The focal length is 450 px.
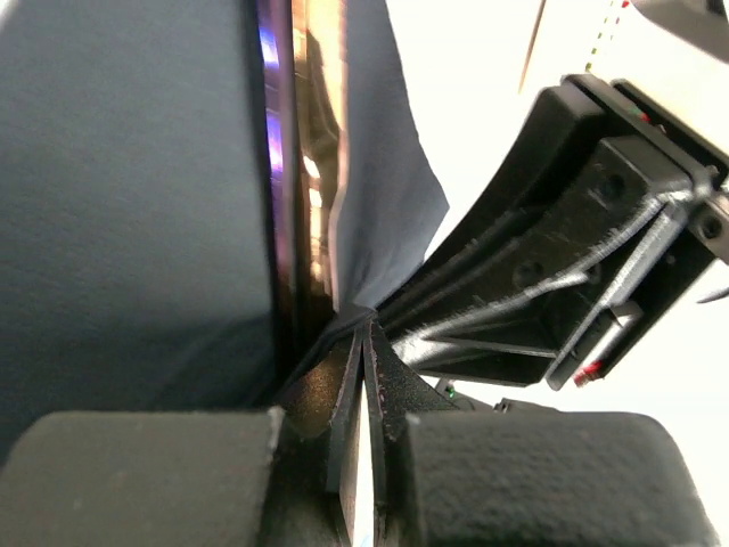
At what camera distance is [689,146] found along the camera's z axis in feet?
0.383

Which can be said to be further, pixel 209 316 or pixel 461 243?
pixel 461 243

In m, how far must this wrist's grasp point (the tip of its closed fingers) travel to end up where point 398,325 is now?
0.019

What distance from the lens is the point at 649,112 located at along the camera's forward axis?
12.5 cm

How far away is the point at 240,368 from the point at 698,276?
0.405 feet

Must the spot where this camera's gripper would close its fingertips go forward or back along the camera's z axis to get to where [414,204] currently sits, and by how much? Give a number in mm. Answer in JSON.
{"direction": "forward", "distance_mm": 34}

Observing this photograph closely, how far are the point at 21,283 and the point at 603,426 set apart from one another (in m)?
0.073

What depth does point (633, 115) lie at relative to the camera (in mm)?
121

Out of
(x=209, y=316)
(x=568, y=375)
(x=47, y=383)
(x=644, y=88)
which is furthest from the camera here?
(x=568, y=375)

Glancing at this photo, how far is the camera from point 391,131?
0.489 feet

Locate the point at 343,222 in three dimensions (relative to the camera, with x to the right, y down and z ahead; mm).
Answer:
(-3, -15, 135)

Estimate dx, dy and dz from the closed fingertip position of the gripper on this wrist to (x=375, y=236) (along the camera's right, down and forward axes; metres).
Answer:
(0.009, -0.030, 0.009)

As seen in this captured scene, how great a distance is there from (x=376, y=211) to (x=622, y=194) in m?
0.075

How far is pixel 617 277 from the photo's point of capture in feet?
0.408

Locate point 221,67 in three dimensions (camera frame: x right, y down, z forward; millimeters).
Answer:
(-24, -38, 83)

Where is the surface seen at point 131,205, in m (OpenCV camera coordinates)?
(-0.037, -0.011, 0.075)

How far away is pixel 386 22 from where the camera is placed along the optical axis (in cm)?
12.9

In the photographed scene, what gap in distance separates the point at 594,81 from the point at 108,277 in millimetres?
141

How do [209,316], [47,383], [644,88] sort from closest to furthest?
1. [47,383]
2. [209,316]
3. [644,88]

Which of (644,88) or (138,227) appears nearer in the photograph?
(138,227)

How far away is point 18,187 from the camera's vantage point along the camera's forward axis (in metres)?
0.060

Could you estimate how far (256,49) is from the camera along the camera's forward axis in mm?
88

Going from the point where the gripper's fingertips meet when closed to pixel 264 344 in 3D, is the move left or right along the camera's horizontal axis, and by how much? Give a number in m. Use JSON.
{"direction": "left", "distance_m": 0.022}

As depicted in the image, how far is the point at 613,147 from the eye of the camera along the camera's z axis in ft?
0.363

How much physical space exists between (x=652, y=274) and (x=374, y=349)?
86 millimetres

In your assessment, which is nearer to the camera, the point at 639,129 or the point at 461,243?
the point at 639,129
